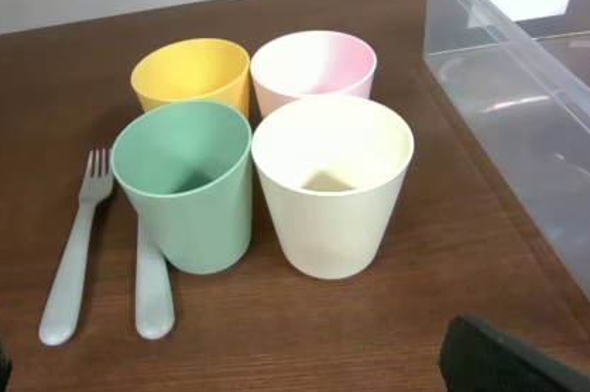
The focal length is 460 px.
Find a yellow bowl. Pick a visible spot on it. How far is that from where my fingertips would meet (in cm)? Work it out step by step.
Where the fingertips would meet: pixel (224, 342), depth ≈ 9.5 cm
Yellow bowl: pixel (196, 68), depth ≈ 33.2 cm
Forward = object depth - fingertip depth = 33.2 - 9.5 = 23.7 cm
Right of the fingertips ≈ -2.2 cm
Down from the fingertips ≈ -11.5 cm
Straight-line distance = sqrt(forward^2 + right^2 + down^2) = sqrt(23.7^2 + (-2.2)^2 + (-11.5)^2) = 26.4 cm
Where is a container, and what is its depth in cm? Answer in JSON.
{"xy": [552, 19], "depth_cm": 39.4}
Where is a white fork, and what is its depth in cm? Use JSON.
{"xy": [65, 296], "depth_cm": 27.5}
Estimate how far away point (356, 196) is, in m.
0.201
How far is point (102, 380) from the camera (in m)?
0.243
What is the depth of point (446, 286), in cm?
25.2
